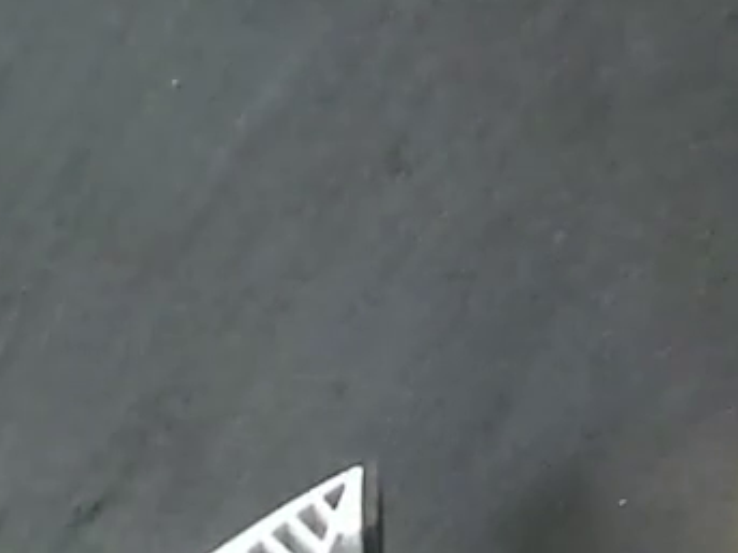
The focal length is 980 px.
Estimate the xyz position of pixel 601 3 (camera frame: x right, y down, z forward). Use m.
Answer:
(0.046, -0.054, 0.197)

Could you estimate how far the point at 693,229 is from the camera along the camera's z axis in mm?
180

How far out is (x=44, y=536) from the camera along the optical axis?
0.547 ft

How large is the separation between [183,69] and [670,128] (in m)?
0.094

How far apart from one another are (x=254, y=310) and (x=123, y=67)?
0.184 ft

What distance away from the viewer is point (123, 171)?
189 millimetres

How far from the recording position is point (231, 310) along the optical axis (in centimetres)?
17.9

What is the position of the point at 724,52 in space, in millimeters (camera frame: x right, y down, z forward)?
(69, -44, 192)

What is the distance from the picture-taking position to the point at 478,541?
163 mm

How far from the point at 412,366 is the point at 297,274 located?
2.7 cm

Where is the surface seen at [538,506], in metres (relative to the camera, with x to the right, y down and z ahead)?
(0.029, 0.039, 0.164)

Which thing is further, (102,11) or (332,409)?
(102,11)

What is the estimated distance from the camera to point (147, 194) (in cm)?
18.7

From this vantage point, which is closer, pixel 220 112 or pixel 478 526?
pixel 478 526

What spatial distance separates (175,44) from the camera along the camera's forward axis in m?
0.197

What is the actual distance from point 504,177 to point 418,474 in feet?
0.191

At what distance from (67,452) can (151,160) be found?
2.22 inches

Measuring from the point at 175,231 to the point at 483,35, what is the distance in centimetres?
7.1

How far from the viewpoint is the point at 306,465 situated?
6.63 inches

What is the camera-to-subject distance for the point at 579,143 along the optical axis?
187 mm
